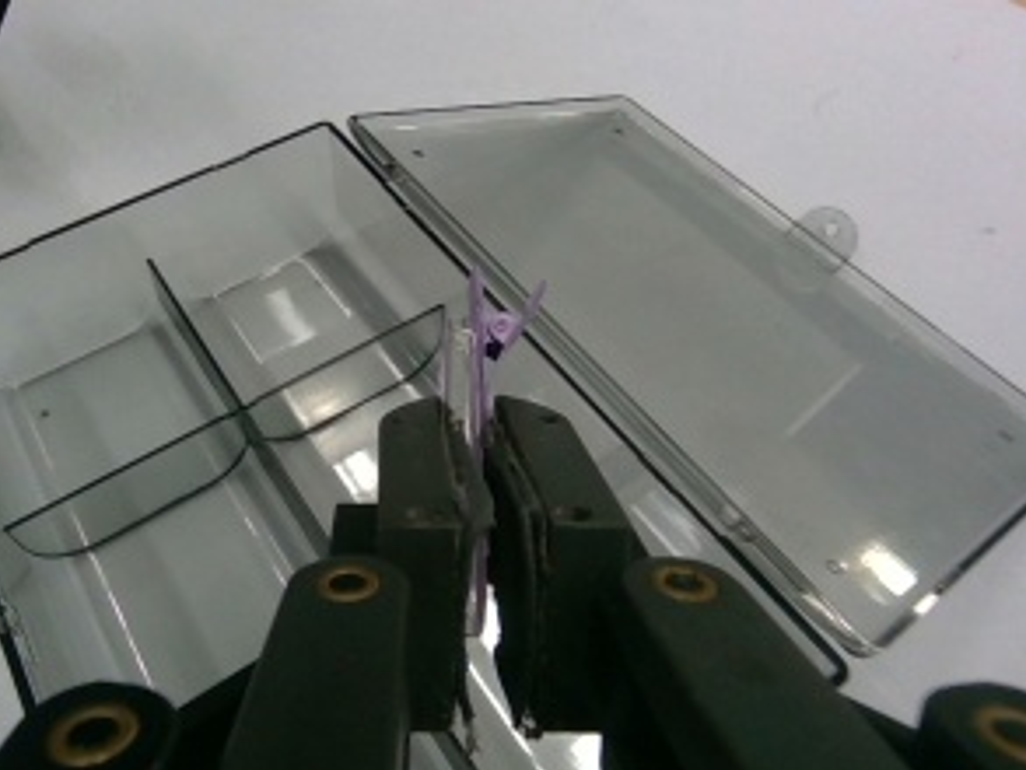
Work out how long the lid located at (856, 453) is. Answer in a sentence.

The longest side of the lid located at (856, 453) is approximately 8.2 inches.

